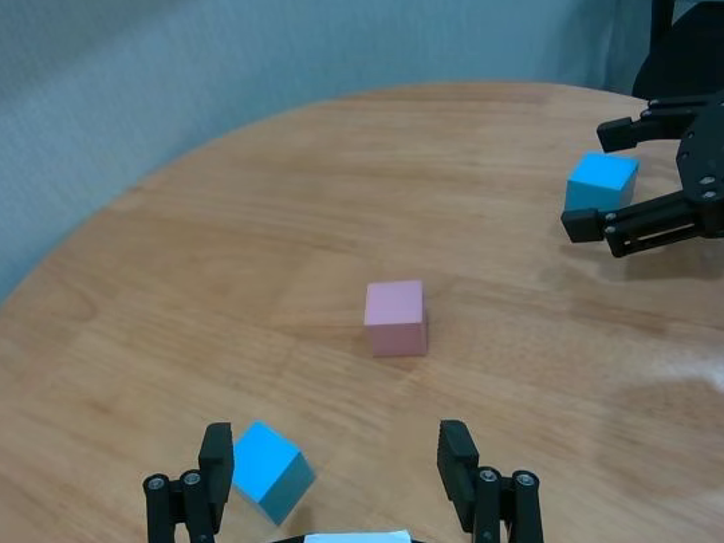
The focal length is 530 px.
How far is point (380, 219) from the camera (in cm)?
38.1
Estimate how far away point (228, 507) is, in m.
0.264
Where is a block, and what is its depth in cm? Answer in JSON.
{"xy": [274, 475], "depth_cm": 23.5}
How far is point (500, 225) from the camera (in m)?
0.343
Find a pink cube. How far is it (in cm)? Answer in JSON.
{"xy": [396, 318], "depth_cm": 27.7}
